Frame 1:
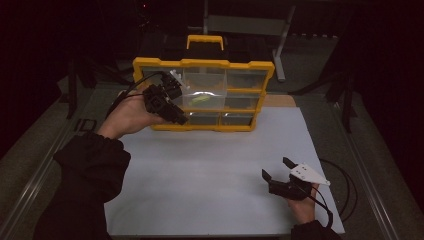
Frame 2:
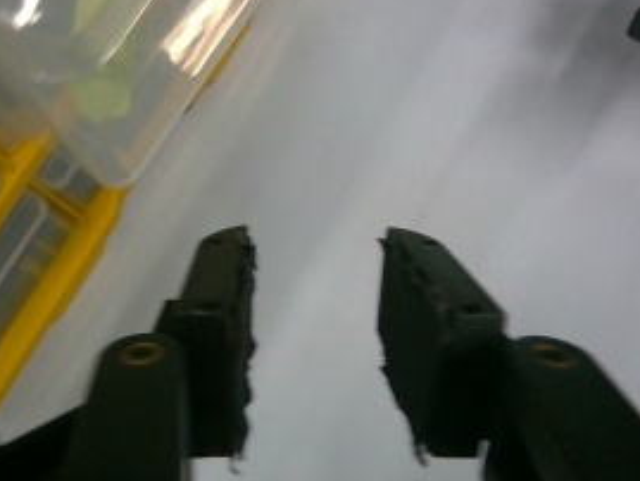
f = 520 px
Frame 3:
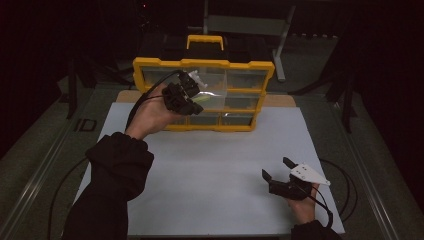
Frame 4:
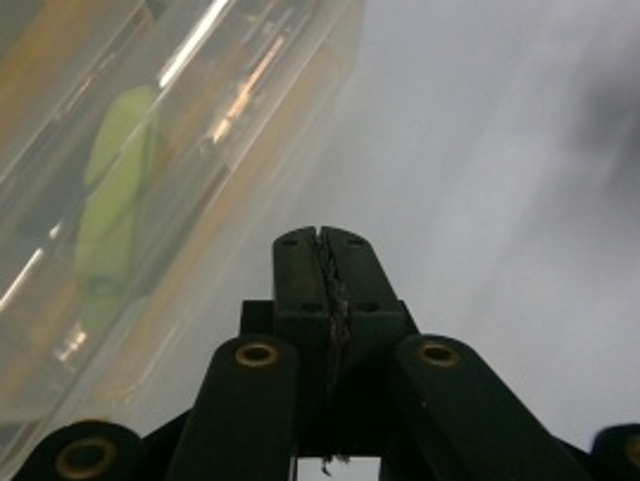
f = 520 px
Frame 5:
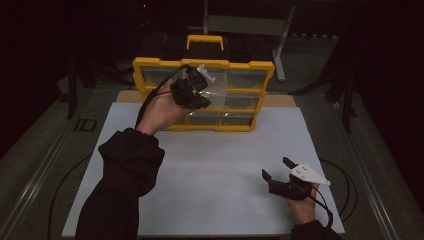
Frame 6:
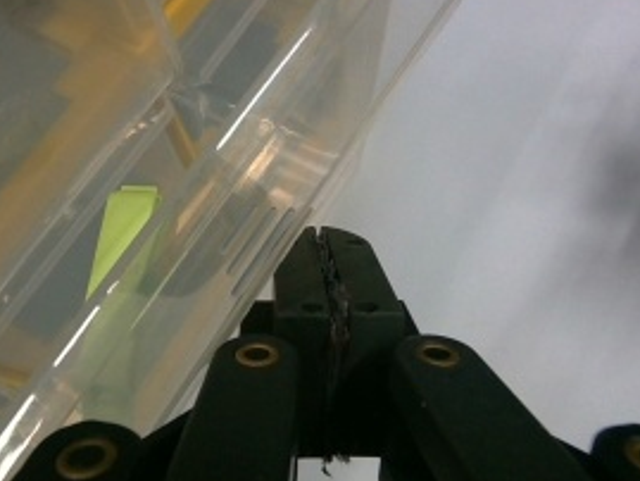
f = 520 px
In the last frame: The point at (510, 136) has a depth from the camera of 400 millimeters.
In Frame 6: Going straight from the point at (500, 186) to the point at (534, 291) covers 79 millimeters.
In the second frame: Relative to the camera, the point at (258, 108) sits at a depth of 361 millimeters.
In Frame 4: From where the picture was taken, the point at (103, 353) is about 292 millimeters away.
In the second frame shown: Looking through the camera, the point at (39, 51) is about 201 millimeters away.
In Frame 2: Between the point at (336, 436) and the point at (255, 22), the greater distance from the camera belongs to the point at (255, 22).
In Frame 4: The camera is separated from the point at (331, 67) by 399 millimeters.
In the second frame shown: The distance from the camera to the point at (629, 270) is 364 millimeters.
